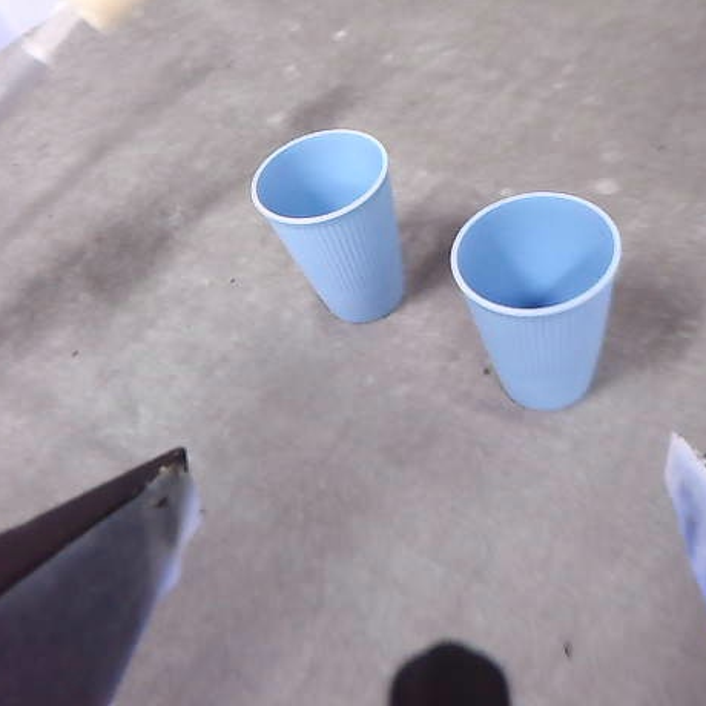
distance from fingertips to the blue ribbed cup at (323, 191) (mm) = 343
